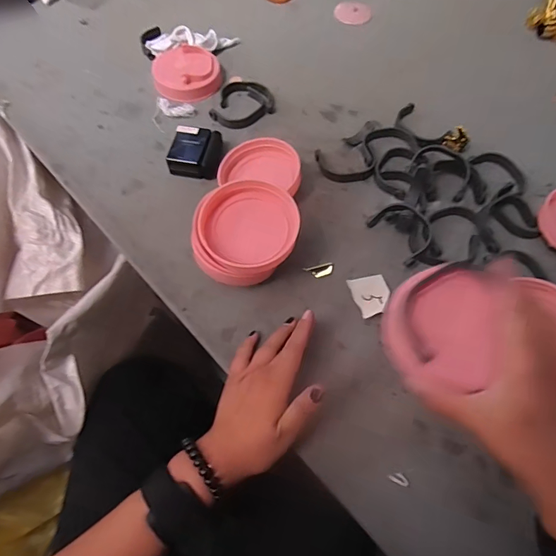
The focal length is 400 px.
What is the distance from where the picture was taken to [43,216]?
1.761 ft

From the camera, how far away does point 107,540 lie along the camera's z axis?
0.286 meters

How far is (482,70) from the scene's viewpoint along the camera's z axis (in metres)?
0.601

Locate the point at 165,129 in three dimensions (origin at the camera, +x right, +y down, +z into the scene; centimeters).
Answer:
(-14.9, -19.8, 53.3)

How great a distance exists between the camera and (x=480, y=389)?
0.267 meters

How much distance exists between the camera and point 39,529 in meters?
0.487

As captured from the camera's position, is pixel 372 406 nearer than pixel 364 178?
Yes

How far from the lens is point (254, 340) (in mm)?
399

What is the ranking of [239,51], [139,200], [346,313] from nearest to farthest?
[346,313], [139,200], [239,51]

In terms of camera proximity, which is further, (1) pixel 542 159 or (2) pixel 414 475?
(1) pixel 542 159

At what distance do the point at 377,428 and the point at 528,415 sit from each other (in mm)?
139

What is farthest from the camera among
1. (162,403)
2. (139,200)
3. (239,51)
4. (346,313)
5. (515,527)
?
(239,51)

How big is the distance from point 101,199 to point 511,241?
0.490 meters

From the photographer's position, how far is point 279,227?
1.309 ft

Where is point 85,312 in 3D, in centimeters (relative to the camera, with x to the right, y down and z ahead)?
(-24.7, 4.5, 51.6)

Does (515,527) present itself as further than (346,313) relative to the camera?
No

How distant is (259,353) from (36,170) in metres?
0.428

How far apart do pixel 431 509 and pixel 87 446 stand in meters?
0.408

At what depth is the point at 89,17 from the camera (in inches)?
25.01

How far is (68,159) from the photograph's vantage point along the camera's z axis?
1.663ft

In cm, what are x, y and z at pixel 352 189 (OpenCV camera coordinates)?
(9.3, -11.1, 49.7)

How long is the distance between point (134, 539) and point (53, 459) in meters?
0.311

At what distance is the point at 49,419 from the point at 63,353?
3.77 inches
